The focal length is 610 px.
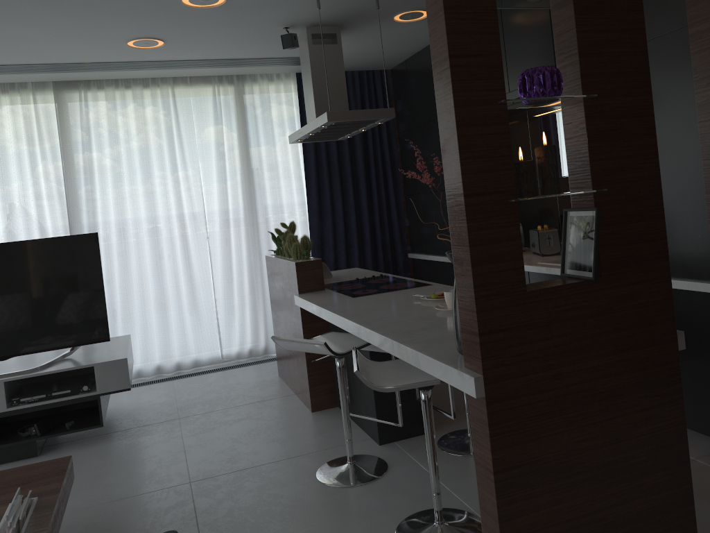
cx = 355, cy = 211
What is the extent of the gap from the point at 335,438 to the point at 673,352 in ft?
6.56

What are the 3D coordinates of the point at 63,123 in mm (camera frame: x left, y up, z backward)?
(2420, 729, -5082)

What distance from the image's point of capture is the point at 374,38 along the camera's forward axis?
4756 millimetres

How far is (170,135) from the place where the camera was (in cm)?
531

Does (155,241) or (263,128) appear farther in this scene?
(263,128)

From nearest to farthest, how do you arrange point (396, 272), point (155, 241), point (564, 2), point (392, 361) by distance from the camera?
point (564, 2), point (392, 361), point (155, 241), point (396, 272)

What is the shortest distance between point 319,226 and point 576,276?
390cm

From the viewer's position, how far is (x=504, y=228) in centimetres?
180

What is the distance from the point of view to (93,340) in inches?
153

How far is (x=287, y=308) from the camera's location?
4.27 m

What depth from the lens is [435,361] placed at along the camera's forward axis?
199cm

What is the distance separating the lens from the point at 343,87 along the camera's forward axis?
14.2ft

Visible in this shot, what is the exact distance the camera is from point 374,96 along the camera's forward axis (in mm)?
5914

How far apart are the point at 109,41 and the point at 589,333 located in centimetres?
359

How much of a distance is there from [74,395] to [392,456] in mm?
1956

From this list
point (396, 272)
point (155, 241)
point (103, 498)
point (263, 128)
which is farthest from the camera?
point (396, 272)

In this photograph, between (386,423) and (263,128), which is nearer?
(386,423)

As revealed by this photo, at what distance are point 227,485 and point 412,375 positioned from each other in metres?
1.31

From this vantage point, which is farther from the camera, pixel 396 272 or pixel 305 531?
pixel 396 272

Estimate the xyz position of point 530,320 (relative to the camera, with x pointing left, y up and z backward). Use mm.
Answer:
(-522, -322, -1819)

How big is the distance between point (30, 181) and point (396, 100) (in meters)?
3.28

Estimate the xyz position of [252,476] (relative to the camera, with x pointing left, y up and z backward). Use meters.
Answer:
(0.51, -1.32, -3.05)

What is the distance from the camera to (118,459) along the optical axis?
3.46 meters
